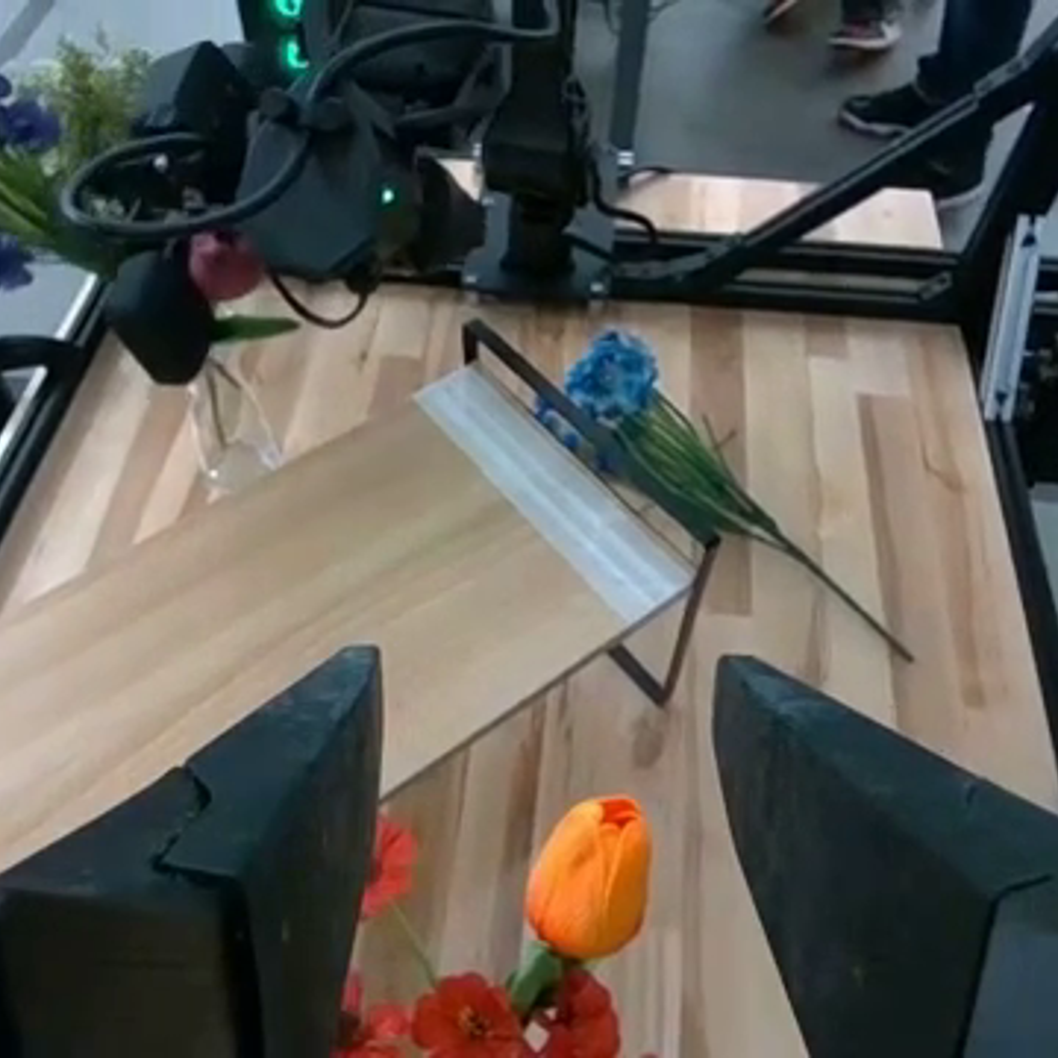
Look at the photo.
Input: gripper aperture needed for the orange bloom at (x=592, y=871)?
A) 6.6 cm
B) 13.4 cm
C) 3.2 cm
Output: C
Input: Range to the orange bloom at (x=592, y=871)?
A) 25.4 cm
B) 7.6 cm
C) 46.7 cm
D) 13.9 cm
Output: A
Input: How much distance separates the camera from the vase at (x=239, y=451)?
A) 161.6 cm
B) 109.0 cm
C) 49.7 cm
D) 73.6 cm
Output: D
